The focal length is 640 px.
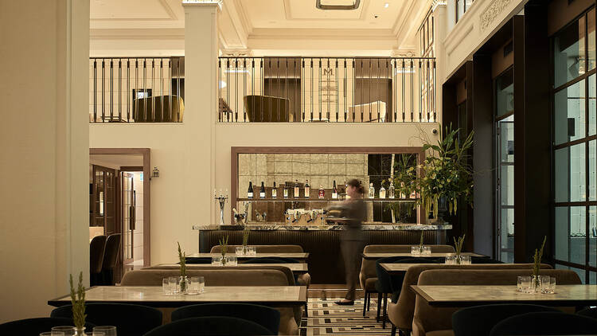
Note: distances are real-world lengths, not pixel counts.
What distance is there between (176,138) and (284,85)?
525 cm

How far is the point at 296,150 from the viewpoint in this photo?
1071cm

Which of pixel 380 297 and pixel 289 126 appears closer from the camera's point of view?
pixel 380 297

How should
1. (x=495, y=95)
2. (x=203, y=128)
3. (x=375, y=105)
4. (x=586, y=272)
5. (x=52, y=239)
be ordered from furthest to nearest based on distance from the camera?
1. (x=375, y=105)
2. (x=203, y=128)
3. (x=495, y=95)
4. (x=586, y=272)
5. (x=52, y=239)

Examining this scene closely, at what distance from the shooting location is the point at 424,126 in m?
10.6

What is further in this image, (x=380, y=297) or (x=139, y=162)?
(x=139, y=162)

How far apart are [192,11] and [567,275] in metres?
7.97

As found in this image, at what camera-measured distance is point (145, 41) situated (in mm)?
14023

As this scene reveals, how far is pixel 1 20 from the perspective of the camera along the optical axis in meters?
4.25

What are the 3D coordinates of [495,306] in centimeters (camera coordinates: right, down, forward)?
(93, 65, 301)

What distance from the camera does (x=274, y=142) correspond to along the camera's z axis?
1071cm

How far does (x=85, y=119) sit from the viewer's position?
448 centimetres

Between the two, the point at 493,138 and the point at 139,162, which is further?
the point at 139,162

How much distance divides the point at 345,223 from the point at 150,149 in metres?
4.27

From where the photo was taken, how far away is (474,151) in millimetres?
8391

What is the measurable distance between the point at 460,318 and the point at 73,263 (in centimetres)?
260

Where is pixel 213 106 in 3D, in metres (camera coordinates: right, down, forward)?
(-1.40, -1.02, 10.55)

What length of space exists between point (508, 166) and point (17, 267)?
226 inches

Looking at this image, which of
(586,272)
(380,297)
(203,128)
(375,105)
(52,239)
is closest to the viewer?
(52,239)

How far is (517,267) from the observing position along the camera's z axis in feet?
15.7

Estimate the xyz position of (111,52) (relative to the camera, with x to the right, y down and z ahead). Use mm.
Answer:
(-4186, -2597, 14336)

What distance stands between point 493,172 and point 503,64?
146 cm

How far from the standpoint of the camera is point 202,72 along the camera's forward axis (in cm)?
1057
